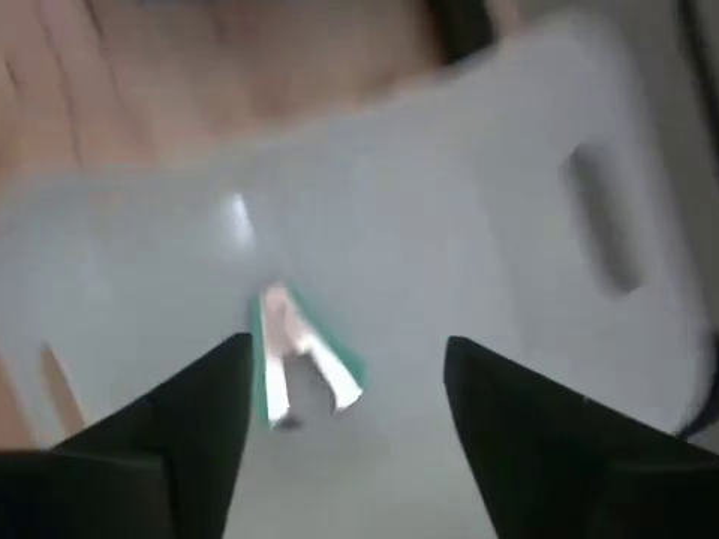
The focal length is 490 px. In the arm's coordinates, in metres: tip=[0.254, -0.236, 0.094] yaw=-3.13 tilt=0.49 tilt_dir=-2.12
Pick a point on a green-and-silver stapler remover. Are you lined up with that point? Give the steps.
Green-and-silver stapler remover: pixel (279, 327)
Going straight down, the gripper lands at: (267, 328)
Offset right in the picture ≈ 0.005 m
Offset up in the picture ≈ 0.000 m
Picture right, in the arm's axes = (cos(yaw), sin(yaw)) = (cos(-3.13), sin(-3.13)) = (-1.000, -0.012)
Picture up, in the arm's axes = (-sin(yaw), cos(yaw)) = (0.012, -1.000)
Move = offset right × picture right + offset up × picture up = 0.005 × (-1.000, -0.012) + 0.000 × (0.012, -1.000) = (-0.005, 0.000) m
Target = tip + move = (0.254, -0.236) + (-0.005, 0.000) = (0.249, -0.236) m
Length of the move = √((-0.005)² + 0.000²) = 0.005 m
Lined up (within 0.02 m)? 0.005 < 0.02, so yes
